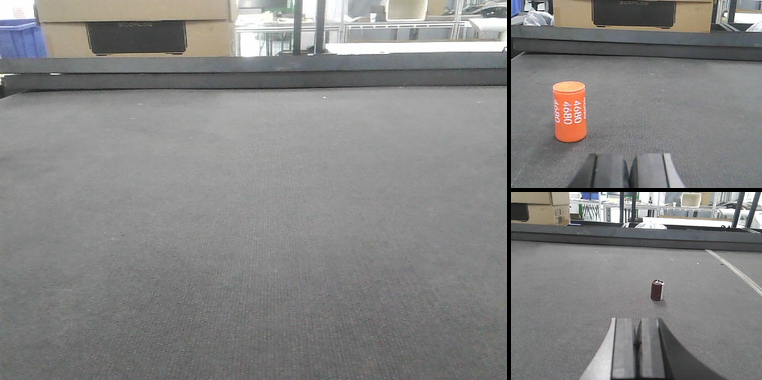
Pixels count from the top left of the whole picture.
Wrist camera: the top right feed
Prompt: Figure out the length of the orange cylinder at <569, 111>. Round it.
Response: approx. 0.09 m

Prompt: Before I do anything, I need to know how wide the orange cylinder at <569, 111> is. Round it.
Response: approx. 0.04 m

